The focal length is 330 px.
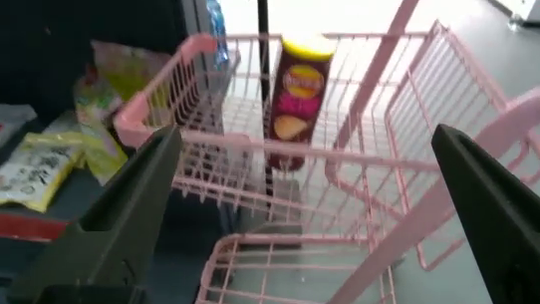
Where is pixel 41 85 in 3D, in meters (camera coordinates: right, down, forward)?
(-0.511, -0.150, 0.732)

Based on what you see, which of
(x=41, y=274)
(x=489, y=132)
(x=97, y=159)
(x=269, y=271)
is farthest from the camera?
(x=269, y=271)

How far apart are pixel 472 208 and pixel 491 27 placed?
123.63 inches

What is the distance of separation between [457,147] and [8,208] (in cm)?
67.3

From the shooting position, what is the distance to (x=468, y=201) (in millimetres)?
97

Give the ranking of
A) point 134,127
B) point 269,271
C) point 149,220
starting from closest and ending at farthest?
1. point 149,220
2. point 134,127
3. point 269,271

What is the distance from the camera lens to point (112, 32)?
2.041 ft

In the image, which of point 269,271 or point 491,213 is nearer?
point 491,213

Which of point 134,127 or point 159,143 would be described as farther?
point 134,127

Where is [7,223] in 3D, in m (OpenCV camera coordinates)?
(-0.439, 0.120, 0.554)

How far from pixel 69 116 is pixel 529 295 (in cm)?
83.4

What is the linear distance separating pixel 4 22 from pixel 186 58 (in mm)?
400

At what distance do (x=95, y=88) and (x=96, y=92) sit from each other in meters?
0.016

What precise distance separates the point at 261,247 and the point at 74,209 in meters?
0.615

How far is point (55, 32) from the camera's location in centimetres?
64.3

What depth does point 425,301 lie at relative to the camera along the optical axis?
0.920 metres

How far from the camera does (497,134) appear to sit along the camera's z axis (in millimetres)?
255

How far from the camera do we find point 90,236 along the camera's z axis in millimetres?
78

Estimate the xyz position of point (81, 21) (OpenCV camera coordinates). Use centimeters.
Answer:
(-36.0, -24.9, 61.9)

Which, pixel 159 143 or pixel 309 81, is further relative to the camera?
pixel 309 81

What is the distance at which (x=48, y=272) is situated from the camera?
0.069 meters

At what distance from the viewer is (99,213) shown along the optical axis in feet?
0.285

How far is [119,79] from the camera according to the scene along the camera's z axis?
62.1 centimetres
